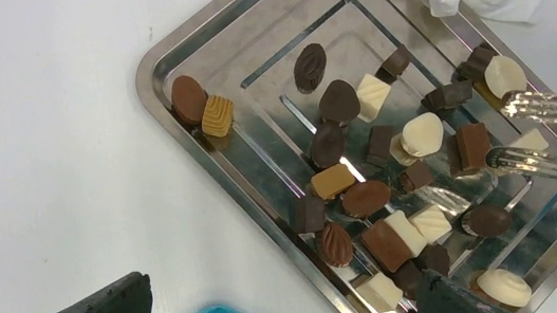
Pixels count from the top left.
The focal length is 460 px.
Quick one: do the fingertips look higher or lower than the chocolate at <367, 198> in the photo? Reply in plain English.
In the photo, the fingertips appear lower than the chocolate at <367, 198>.
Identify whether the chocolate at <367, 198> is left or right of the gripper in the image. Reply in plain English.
In the photo, the chocolate at <367, 198> is found to the right of the gripper.
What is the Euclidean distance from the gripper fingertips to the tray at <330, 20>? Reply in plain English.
From the end effector fingertips to the tray at <330, 20> it is 29.7 cm.
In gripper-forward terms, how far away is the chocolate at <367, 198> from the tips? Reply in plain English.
The axial distance from the jaws to the chocolate at <367, 198> is 14.8 cm.
